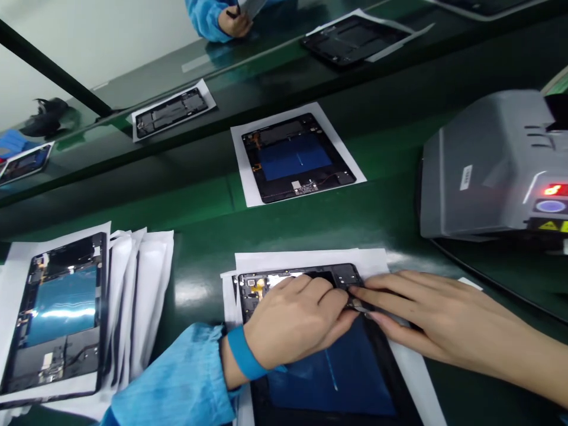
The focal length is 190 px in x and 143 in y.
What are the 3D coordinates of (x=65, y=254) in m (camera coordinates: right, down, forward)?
(-0.376, 0.094, 0.263)

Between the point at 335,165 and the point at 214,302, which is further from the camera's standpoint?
the point at 335,165

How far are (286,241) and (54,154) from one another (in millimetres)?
1119

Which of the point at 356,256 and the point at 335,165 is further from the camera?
the point at 335,165

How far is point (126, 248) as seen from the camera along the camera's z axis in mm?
269

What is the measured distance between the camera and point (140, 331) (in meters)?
0.226

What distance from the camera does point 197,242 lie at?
321 mm

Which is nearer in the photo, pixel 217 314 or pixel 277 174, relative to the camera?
pixel 217 314

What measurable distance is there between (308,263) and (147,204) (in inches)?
15.56

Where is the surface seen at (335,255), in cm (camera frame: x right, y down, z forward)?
(6.7, 7.6, 27.4)

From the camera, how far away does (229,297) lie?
0.869ft

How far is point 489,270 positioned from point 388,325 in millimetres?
148

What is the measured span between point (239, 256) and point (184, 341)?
0.141 m

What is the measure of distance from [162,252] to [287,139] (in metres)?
0.375

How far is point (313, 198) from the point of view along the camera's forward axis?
1.073ft

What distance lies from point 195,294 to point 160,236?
149 millimetres

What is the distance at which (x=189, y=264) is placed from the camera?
304 mm

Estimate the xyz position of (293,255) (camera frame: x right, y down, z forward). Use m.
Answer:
(0.012, 0.080, 0.276)

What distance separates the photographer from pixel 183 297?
11.06 inches

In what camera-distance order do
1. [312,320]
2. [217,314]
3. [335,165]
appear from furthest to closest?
[335,165] > [217,314] > [312,320]

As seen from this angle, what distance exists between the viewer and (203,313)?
26.5 cm

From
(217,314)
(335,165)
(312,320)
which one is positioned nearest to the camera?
(312,320)

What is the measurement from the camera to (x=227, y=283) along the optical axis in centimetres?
27.4
